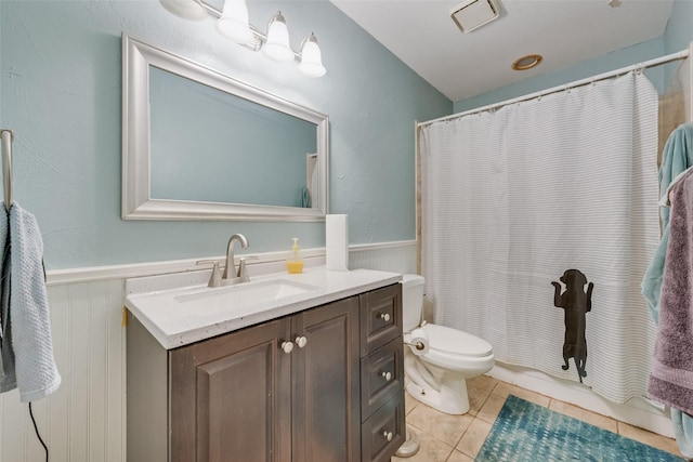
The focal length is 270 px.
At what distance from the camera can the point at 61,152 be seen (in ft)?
2.55

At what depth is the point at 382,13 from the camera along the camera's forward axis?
1.63 metres

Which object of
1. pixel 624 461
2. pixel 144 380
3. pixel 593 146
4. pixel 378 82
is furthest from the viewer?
pixel 378 82

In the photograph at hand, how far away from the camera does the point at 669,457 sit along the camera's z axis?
4.14 feet

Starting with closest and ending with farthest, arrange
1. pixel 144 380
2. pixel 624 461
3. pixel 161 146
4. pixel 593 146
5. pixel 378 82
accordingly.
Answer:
pixel 144 380 → pixel 161 146 → pixel 624 461 → pixel 593 146 → pixel 378 82

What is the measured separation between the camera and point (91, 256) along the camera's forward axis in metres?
0.82

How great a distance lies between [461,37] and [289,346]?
2.15m

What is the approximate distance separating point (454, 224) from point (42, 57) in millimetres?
2101

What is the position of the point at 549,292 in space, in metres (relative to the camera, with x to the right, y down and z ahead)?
(1.24, 0.38, 1.66)

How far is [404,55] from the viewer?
203 centimetres

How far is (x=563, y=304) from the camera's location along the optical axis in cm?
161

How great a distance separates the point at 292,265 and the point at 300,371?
0.55 metres

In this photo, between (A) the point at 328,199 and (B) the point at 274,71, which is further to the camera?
(A) the point at 328,199

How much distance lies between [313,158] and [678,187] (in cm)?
135

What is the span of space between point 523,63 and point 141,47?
98.0 inches

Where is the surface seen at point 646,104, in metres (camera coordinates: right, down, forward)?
(1.50, -0.63, 1.36)

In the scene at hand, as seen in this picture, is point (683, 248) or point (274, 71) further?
point (274, 71)

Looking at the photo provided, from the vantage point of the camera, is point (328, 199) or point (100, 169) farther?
point (328, 199)

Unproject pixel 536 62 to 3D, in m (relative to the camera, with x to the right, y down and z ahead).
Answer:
(1.46, -1.30, 2.10)

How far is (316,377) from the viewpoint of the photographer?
32.7 inches

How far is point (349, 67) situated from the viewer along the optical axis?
5.43 ft

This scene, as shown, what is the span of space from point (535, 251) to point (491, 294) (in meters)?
0.40

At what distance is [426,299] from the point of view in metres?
2.18
